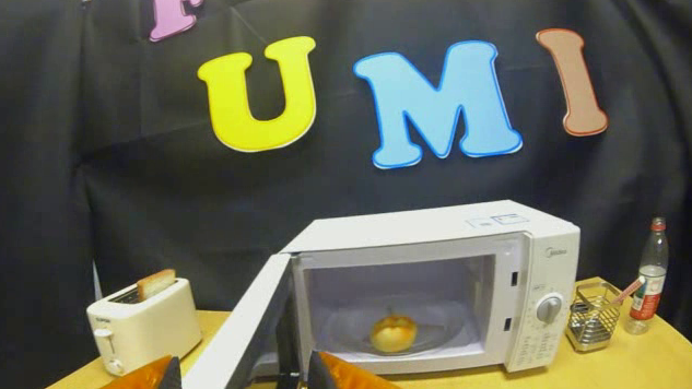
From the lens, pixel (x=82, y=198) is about 0.827 m away.
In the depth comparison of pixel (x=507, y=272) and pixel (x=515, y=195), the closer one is pixel (x=507, y=272).
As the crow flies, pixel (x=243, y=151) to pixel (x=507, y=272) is 0.669 m.
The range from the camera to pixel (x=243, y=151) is 0.845 m.
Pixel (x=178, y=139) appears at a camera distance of 0.852 m.
